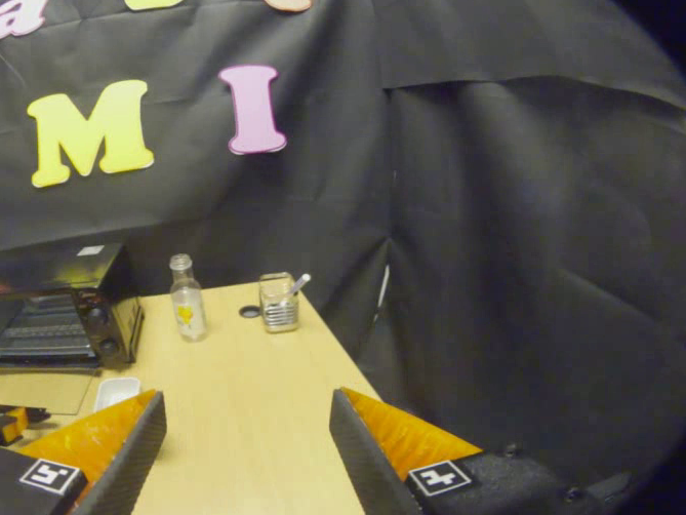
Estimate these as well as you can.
Judging from the image, how far is the point at <47, 473> from the point at <299, 132>?
A: 617 mm
B: 977 mm
Answer:
B
Judging from the image, how far is the point at <447, 204> from the point at <95, 462>?
A: 1987 mm
B: 628 mm
C: 922 mm
D: 1354 mm
Answer:
C
Judging from the image, how far is the point at <277, 32> from the point at <250, 423>?
A: 1598 mm
B: 1109 mm
Answer:
B
Find the depth of the point at <203, 198>.
A: 1812 mm
B: 824 mm
C: 375 mm
Answer:
B
